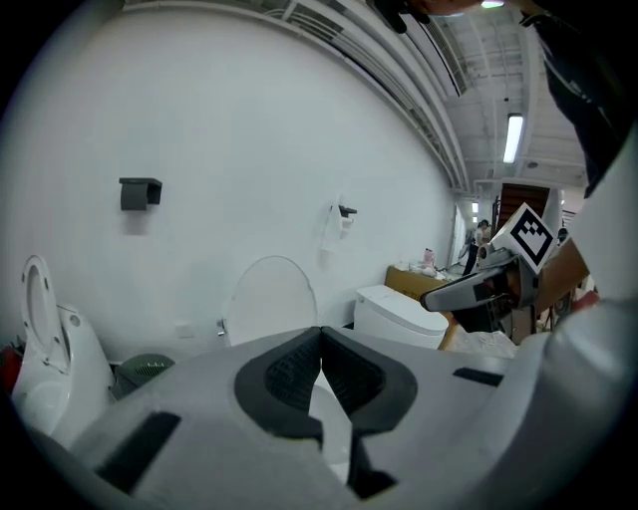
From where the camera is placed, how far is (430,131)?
1.626 metres

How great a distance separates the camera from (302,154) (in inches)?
32.52

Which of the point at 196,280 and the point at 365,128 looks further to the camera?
the point at 365,128

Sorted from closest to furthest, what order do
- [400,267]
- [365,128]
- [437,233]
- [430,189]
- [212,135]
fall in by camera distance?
1. [212,135]
2. [365,128]
3. [400,267]
4. [430,189]
5. [437,233]

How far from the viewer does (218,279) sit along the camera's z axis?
70.2 cm

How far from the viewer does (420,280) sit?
1300 millimetres

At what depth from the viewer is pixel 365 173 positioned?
1.153 meters

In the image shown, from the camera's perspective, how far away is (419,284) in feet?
4.276

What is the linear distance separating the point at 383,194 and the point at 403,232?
628mm

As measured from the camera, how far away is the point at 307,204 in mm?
916

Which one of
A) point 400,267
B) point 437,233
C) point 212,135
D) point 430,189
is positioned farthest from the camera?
point 437,233

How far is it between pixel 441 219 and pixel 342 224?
121.82 inches

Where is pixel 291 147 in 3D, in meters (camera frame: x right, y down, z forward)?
(-0.164, -0.630, 0.780)

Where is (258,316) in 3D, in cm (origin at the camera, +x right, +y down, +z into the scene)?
(-22.0, 22.8, 50.2)

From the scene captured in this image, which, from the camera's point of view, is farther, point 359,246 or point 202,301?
point 359,246

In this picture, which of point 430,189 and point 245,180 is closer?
point 245,180

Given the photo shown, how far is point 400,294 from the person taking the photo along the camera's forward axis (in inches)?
47.92

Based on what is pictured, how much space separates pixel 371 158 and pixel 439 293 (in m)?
1.371

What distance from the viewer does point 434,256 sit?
154.5cm

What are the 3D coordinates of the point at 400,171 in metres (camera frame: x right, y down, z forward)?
(0.916, -0.929, 1.464)

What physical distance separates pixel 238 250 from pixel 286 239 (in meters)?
0.279

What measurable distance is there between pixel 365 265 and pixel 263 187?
1.058 m

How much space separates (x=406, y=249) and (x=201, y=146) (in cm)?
220.1
